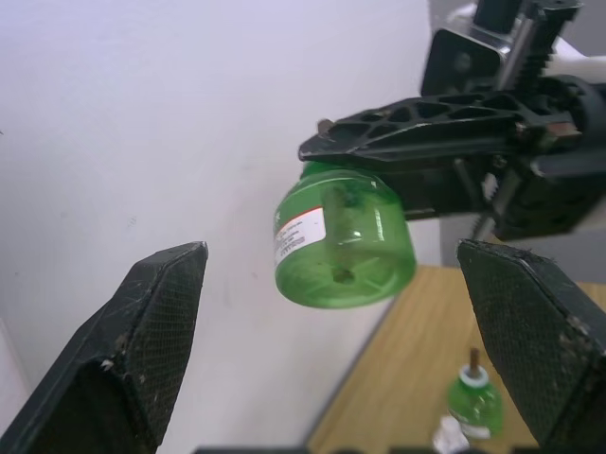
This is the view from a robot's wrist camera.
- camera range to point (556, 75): 12.9 cm
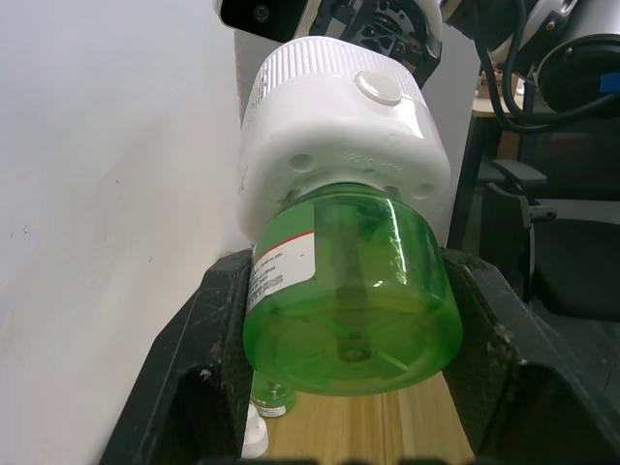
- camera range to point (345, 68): 8.7 cm
